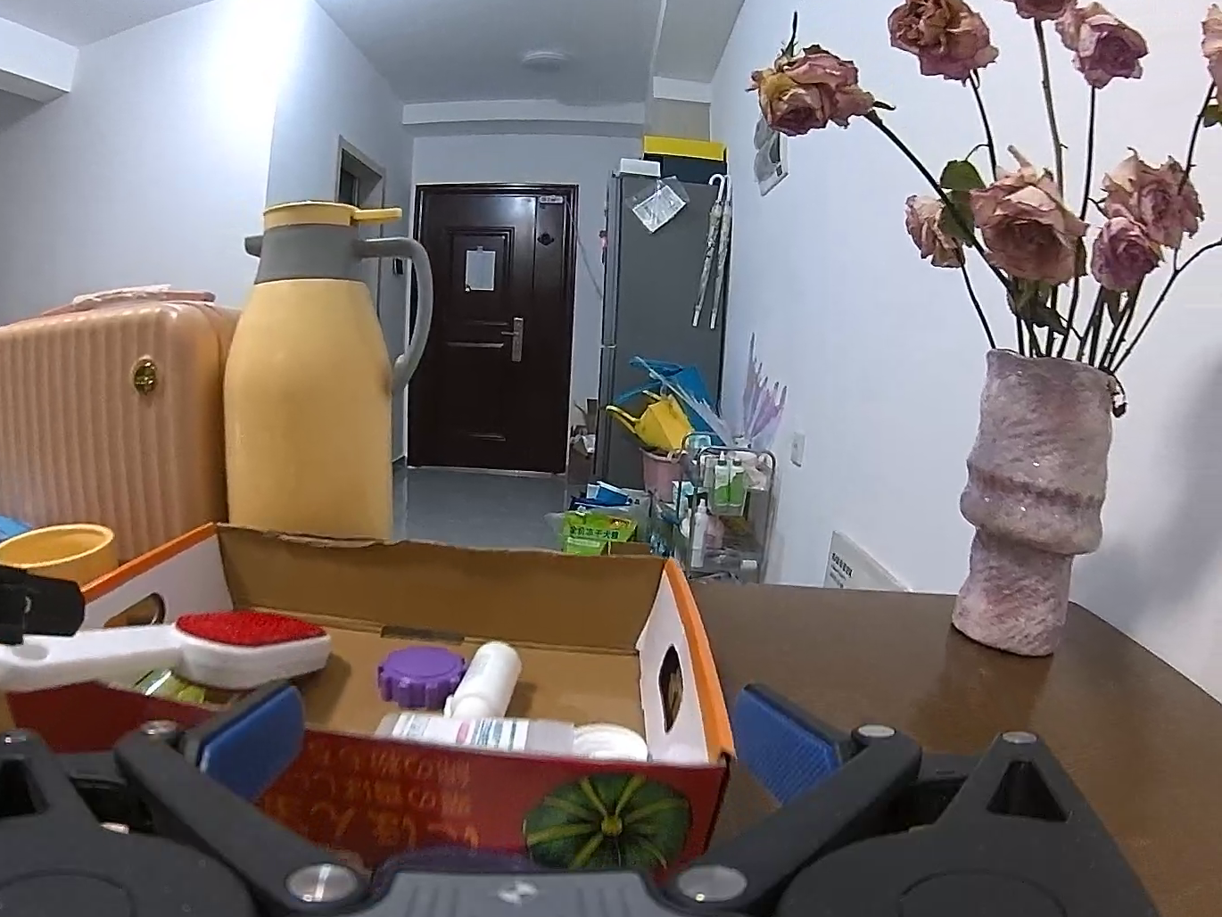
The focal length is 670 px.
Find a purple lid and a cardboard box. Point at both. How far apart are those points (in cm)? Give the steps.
Purple lid: at (416, 675), depth ≈ 36.7 cm
Cardboard box: at (609, 635), depth ≈ 43.7 cm
Gap across the image ≈ 11.8 cm
Depth gap = 43.7 − 36.7 = 7.0 cm
Total distance = √(gap across the image² + depth gap²) = √(11.8² + 7.0²) = 13.7 cm
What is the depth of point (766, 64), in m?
1.858
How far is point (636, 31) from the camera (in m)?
2.722
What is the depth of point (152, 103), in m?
2.318
